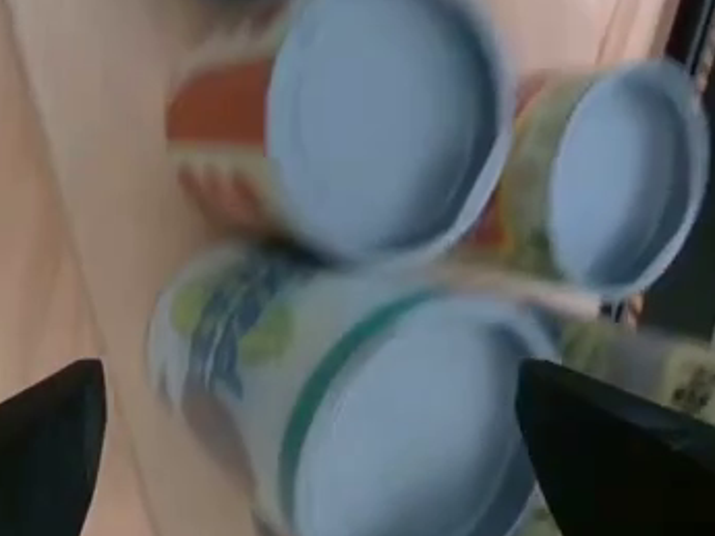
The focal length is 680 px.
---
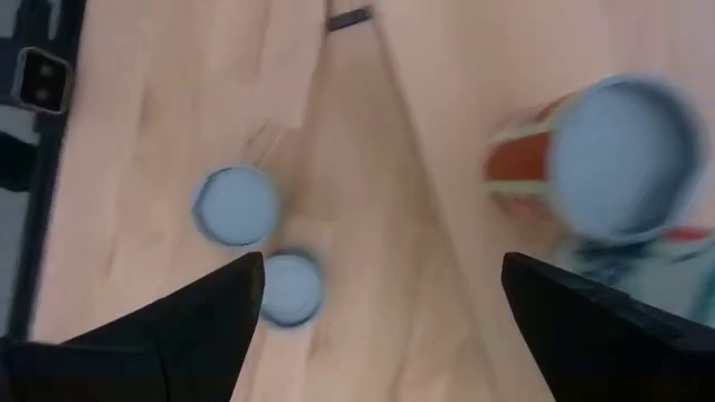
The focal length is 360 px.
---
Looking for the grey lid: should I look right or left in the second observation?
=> left
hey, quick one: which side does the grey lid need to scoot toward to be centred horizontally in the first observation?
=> left
